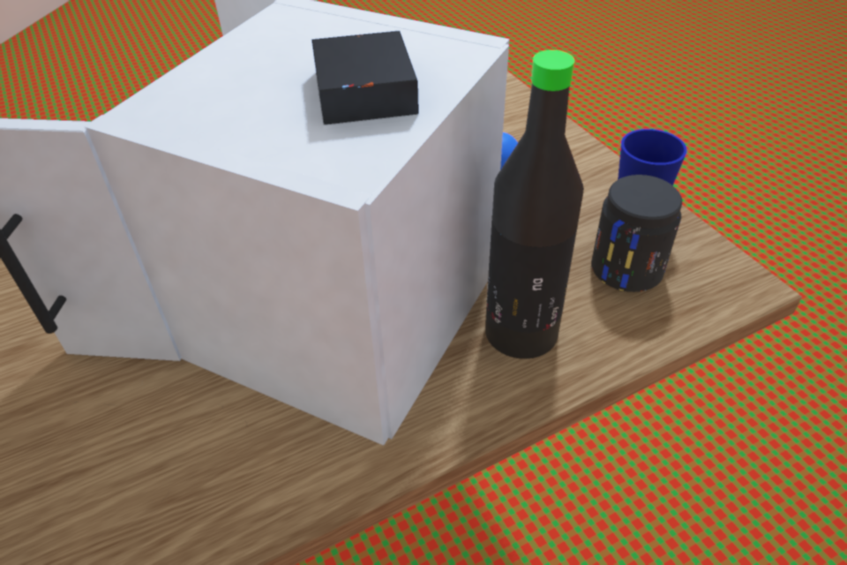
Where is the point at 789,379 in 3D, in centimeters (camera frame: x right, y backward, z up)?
(88.8, -168.7, -23.5)

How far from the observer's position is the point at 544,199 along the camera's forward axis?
56.2cm

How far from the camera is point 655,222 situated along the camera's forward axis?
68.8 centimetres

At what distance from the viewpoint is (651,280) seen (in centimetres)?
74.4

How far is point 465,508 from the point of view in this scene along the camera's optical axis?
4.805 ft

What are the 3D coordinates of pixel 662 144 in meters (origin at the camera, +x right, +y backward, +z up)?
(0.271, -0.790, 0.157)

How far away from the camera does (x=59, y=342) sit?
725 millimetres

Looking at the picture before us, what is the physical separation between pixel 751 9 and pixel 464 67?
3.17 metres

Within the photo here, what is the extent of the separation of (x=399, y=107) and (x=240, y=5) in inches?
12.68

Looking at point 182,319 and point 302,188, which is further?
point 182,319

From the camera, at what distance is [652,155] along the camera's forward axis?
2.637ft

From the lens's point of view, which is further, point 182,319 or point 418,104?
point 182,319

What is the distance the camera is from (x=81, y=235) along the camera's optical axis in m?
0.59

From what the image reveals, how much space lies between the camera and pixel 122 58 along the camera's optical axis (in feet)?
9.68

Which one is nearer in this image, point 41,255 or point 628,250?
point 41,255

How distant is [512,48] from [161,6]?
1.70m

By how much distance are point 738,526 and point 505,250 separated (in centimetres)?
112.9
